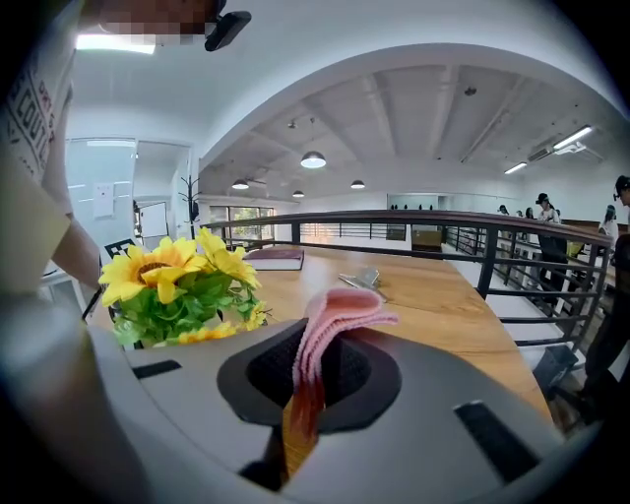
- Could you estimate how far the spot at pixel <279, 264> is from the camera in mm? Leave out the unit.
= 526
- what is distance of the spot at pixel <311, 378> to the camera
Measure in mm. Leave out the unit.
= 78
- How far back from the lens is the spot at pixel <258, 331> in mm? Leave out the unit.
= 80
